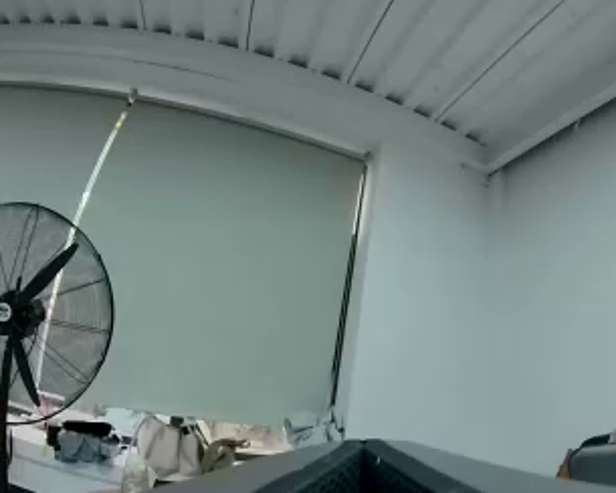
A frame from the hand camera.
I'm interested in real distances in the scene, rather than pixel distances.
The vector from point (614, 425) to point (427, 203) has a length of 1.76 metres.
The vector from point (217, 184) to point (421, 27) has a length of 1.55 metres.
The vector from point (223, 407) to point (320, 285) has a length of 0.94 metres.
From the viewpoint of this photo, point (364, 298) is 1.73 metres away.
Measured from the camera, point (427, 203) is 2.04 metres away.
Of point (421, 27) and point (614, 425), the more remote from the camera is point (421, 27).
